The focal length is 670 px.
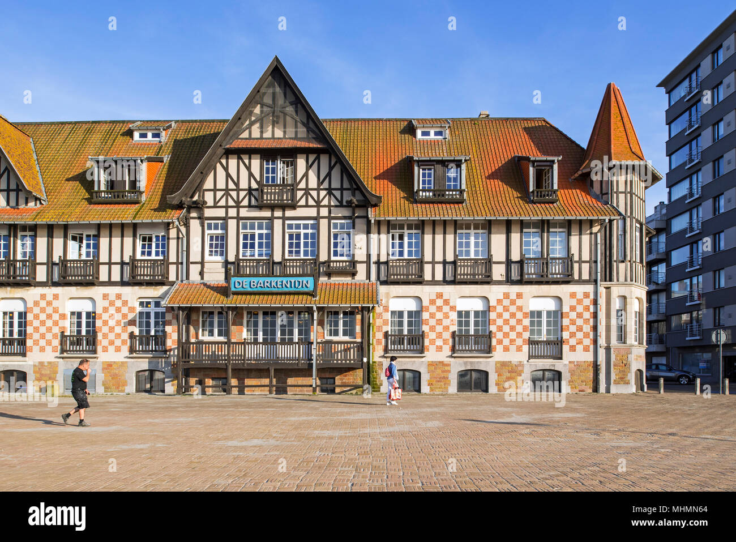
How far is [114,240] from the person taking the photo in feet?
105

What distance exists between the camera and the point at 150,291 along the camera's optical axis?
31.5 m

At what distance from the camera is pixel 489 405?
82.8 ft

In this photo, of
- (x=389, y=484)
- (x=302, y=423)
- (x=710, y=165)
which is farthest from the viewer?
(x=710, y=165)

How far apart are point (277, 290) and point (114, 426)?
1260 cm

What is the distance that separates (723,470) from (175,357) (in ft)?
81.7

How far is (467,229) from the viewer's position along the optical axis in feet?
105

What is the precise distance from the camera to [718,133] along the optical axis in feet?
191

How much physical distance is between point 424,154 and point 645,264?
40.3ft

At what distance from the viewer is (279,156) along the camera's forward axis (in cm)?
3177

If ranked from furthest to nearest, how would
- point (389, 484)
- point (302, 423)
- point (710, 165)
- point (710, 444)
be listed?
1. point (710, 165)
2. point (302, 423)
3. point (710, 444)
4. point (389, 484)

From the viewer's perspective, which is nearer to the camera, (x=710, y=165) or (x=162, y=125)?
(x=162, y=125)

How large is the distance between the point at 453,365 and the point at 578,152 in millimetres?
12897

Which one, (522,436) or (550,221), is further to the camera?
(550,221)

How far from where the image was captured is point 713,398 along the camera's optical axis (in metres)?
31.0

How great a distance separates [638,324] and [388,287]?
12489mm

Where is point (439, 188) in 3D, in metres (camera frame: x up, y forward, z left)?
(3.91, 32.09, -3.38)

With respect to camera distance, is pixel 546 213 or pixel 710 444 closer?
pixel 710 444

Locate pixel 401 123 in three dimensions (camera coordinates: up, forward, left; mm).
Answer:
(8009, 36688, -1802)

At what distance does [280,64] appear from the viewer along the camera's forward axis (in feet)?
103

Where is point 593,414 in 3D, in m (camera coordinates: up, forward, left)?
(-4.60, 21.66, -7.23)

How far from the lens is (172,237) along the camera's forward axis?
31812 millimetres

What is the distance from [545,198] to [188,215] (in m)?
16.9
